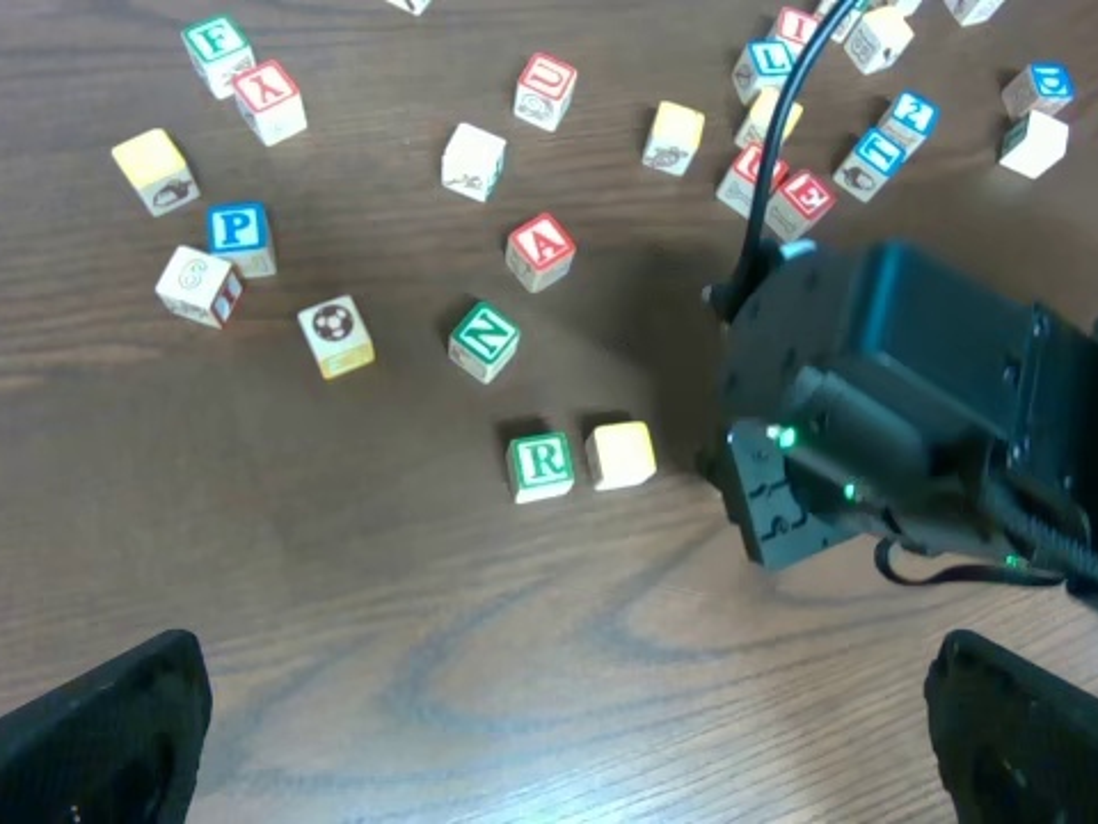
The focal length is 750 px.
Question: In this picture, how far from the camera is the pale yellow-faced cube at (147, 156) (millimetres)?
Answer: 407

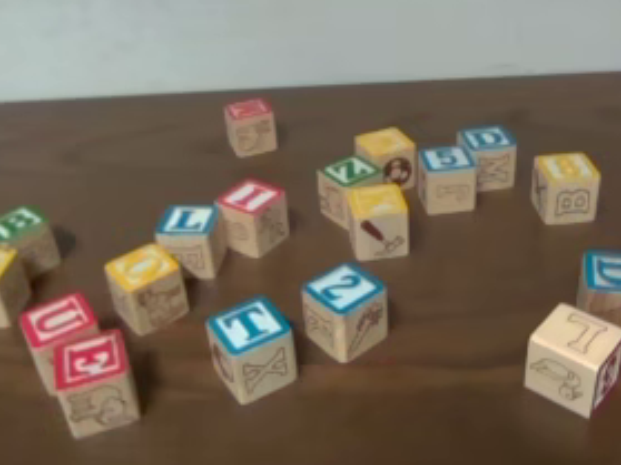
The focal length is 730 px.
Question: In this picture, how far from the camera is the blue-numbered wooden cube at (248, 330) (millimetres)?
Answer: 318

